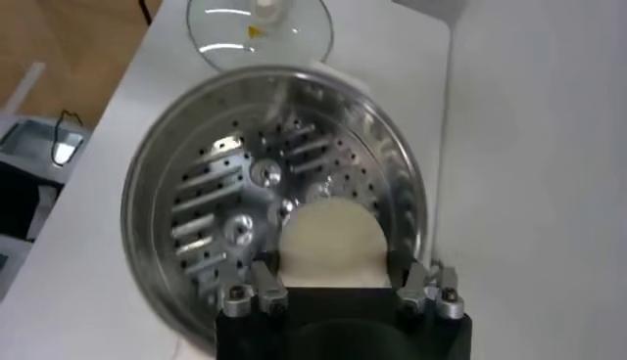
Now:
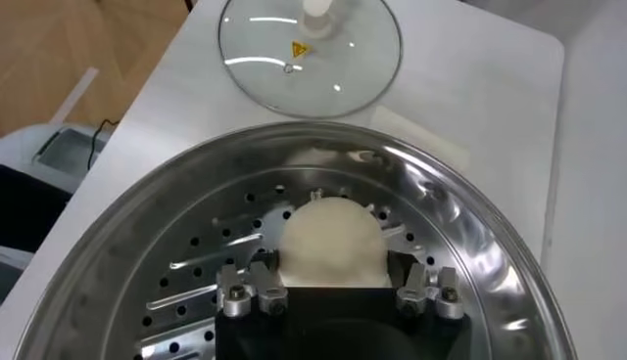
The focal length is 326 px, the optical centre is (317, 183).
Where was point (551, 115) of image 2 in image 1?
[443, 78]
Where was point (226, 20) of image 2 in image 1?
[192, 10]
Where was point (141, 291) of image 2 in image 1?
[171, 183]
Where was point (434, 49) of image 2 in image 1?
[357, 31]
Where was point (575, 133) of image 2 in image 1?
[457, 89]
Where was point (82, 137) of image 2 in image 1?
[42, 127]
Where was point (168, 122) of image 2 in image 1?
[155, 92]
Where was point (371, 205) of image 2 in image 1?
[314, 126]
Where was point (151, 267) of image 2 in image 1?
[176, 169]
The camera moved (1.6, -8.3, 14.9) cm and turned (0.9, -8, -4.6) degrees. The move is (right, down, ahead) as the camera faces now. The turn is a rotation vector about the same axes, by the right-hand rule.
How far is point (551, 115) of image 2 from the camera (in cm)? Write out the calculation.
Match in image 1: (443, 78)
Lens distortion: small
Corrected for the turn = (443, 78) rotated by (-0.9, 8, 4.6) degrees = (506, 90)
Shift in x = 506 - 551 = -45 px
Pixels from centre = 506 - 317 = 189 px
Depth = (focal length · move right - pixels from centre · move ahead) / shift = (326 · 1.6 - 189 · 14.9) / (-45) = (521.6 - 2816.1) / (-45) = -2294.5 / (-45) = 51.0 cm
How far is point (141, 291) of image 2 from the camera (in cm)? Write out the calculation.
Match in image 1: (171, 183)
Lens distortion: small
Corrected for the turn = (171, 183) rotated by (-0.9, 8, 4.6) degrees = (223, 179)
Shift in y = 179 - 291 = -112 px
Pixels from centre = 179 - 183 = -4 px
Depth = (focal length · move down - pixels from centre · move ahead) / shift = (326 · (-8.3) - (-4) · 14.9) / (-112) = (-2705.8 - (-59.6)) / (-112) = -2646.2 / (-112) = 23.6 cm
